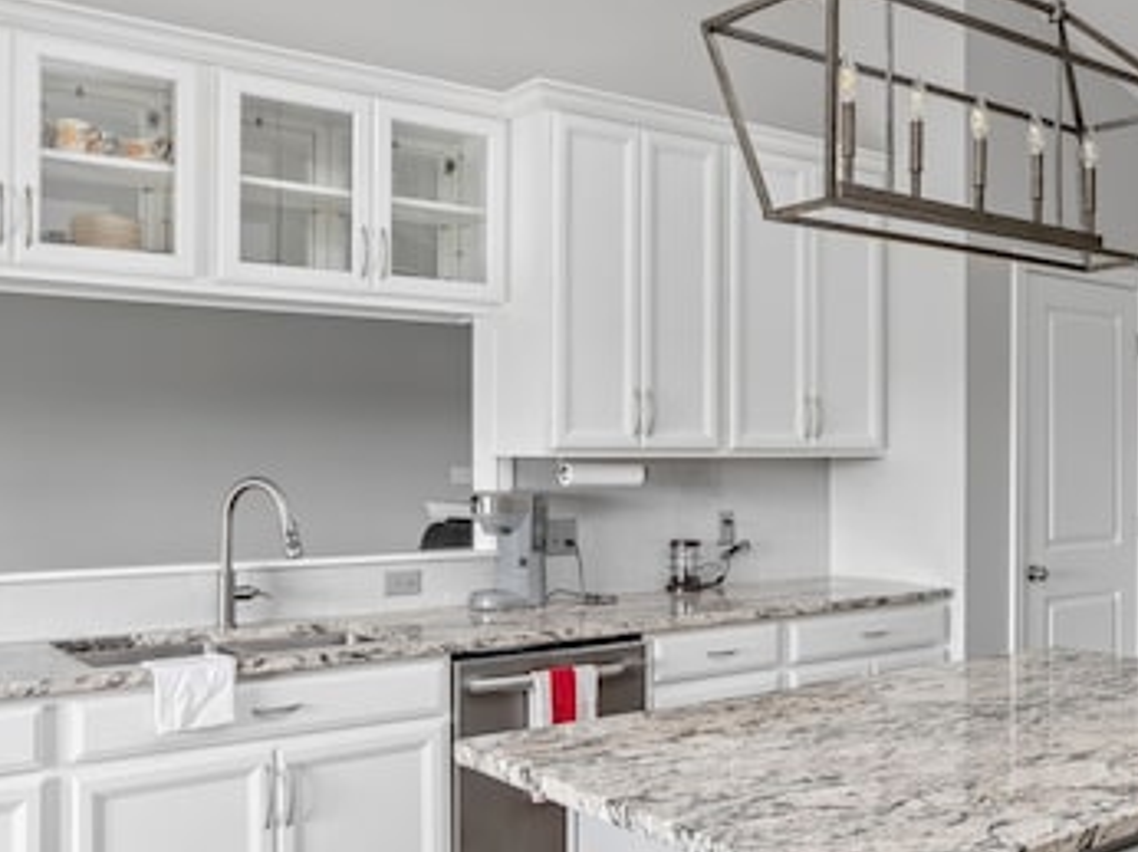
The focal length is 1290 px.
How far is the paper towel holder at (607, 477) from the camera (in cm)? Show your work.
Edge pixels: (556, 475), (647, 476)
Physical size ~ 28.5 cm
Size in pixels = sqrt((647 - 556)**2 + (476 - 475)**2) = 91 px
Distance = focal length * physical size / size in pixels = 1290 * 28.5 / 91 = 404.0 cm
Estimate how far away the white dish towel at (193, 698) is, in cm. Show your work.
Edge pixels: (152, 692), (238, 692)
Physical size ~ 18.9 cm
Size in pixels = 238 - 152 = 86 px
Distance = focal length * physical size / size in pixels = 1290 * 18.9 / 86 = 283.5 cm
